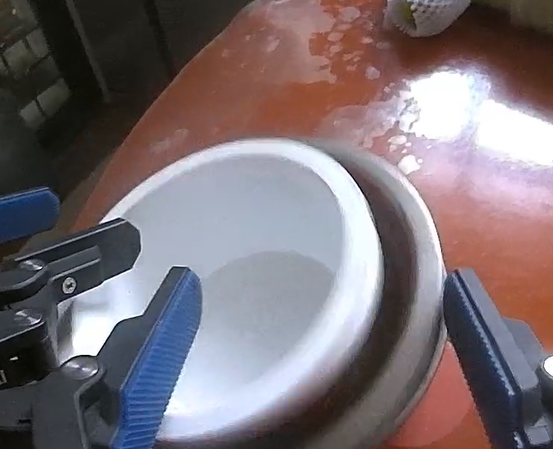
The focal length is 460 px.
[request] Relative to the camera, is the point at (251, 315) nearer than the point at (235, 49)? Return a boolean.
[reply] True
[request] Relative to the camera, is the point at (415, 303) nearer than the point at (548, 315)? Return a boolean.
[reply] True
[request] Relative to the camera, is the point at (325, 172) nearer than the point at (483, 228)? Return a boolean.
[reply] True
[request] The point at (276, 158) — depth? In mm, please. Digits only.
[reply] 157
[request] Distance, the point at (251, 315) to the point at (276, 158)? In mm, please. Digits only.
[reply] 55
